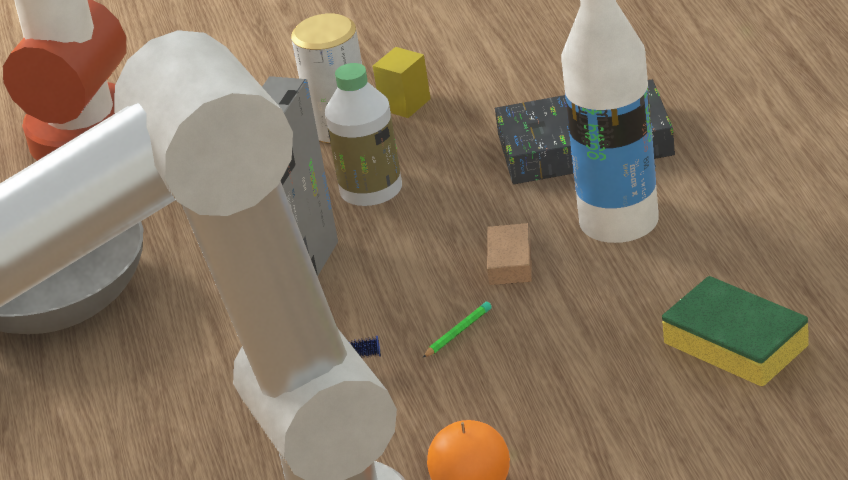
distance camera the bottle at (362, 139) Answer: 2.11 m
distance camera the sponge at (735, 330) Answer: 1.87 m
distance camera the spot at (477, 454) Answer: 1.75 m
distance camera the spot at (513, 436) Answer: 1.85 m
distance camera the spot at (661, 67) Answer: 2.29 m
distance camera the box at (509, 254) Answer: 2.02 m
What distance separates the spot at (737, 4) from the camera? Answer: 2.37 m
